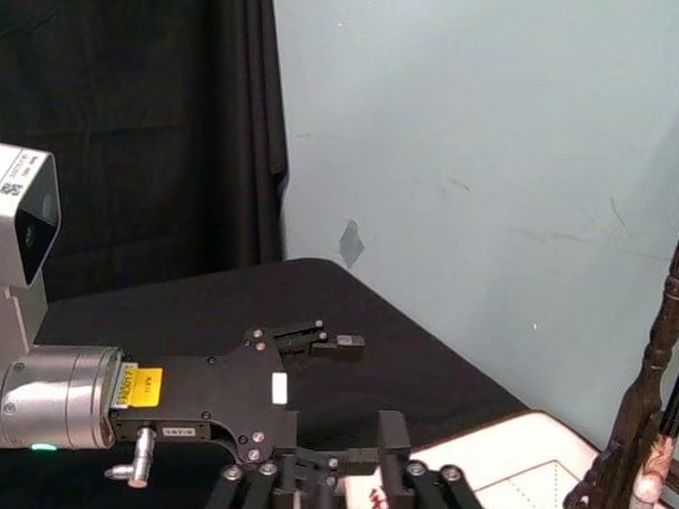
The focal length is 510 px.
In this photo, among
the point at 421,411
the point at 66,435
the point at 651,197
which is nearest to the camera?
the point at 66,435

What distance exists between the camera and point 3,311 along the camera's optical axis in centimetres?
20.8

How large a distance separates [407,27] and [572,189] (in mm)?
271

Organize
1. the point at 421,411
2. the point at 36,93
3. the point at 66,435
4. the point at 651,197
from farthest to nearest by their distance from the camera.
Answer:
the point at 36,93, the point at 421,411, the point at 651,197, the point at 66,435

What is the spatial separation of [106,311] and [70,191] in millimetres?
312

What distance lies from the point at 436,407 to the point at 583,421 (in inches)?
4.85

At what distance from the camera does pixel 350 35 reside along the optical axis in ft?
2.187

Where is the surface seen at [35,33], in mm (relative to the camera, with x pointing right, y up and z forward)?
(-450, 328, 736)

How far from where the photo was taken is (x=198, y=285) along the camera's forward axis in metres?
0.692

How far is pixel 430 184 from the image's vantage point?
0.571 m

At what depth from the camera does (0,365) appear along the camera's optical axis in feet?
0.775

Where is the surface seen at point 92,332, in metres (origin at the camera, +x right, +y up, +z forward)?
(-0.287, -0.091, 0.576)

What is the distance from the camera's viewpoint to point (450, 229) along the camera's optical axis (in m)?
0.552

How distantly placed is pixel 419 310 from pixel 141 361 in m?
0.396

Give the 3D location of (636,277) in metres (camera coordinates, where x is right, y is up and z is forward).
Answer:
(0.217, -0.017, 0.381)

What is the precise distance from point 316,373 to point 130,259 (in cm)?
55.1

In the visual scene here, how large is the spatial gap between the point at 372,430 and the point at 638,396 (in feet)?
0.741

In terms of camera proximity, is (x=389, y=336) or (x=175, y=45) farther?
(x=175, y=45)

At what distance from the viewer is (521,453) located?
41.9cm

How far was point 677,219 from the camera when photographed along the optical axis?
13.86 inches

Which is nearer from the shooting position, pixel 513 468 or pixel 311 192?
pixel 513 468

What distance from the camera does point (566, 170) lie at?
1.376 ft

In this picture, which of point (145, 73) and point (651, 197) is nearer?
point (651, 197)
